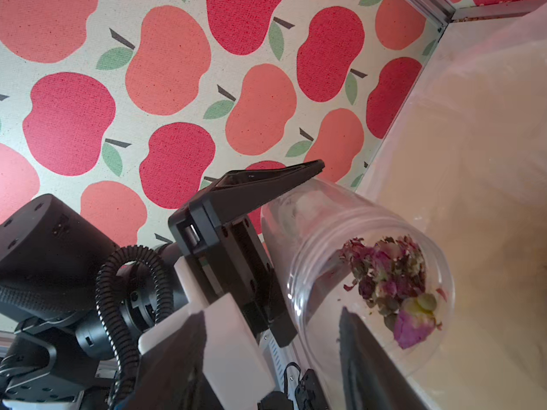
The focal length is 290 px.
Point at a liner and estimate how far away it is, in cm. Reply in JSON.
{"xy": [527, 117], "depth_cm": 19.2}
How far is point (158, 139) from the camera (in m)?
0.588
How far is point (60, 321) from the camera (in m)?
0.162
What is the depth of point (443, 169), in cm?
22.2
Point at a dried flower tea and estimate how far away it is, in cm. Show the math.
Position in the image: (390, 274)
Edges: (366, 304), (425, 262)
Apparent size = sqrt((425 - 366)^2 + (304 - 262)^2) = 72 px
Actual size ≈ 3.1 cm
Distance = focal length * actual size / apparent size = 290 * 3.1 / 72 = 12.5 cm
